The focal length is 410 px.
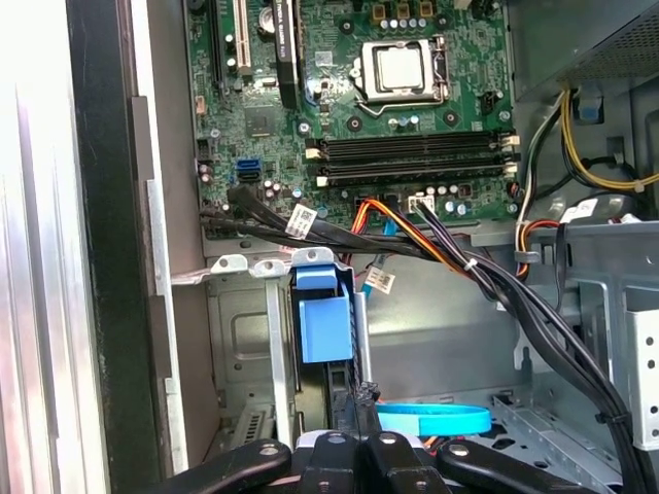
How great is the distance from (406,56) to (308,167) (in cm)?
11.5

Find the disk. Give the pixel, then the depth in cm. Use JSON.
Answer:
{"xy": [324, 324], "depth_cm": 17.2}

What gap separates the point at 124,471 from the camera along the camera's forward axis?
0.493ft

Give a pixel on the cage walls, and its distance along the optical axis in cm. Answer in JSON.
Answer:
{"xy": [242, 341], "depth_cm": 32.5}

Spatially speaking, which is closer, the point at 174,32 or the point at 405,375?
the point at 174,32

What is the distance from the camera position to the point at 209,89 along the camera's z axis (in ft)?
1.01

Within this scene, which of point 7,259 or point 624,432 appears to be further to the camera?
point 7,259

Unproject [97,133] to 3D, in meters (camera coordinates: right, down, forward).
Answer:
(-0.086, -0.044, 0.149)

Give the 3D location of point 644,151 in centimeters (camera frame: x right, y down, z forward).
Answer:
(25.8, -8.2, 33.0)

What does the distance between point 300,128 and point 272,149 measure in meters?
0.03

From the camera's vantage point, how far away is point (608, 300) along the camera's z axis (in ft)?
0.78

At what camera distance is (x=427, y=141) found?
31.1 centimetres

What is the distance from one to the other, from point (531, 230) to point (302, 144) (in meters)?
0.18

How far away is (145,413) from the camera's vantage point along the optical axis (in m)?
0.15

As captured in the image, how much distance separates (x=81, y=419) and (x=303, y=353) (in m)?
0.26

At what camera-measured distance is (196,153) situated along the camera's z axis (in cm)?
30.3

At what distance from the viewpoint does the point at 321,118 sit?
1.026 feet

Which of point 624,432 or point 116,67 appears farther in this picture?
point 624,432

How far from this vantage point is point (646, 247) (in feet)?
0.68
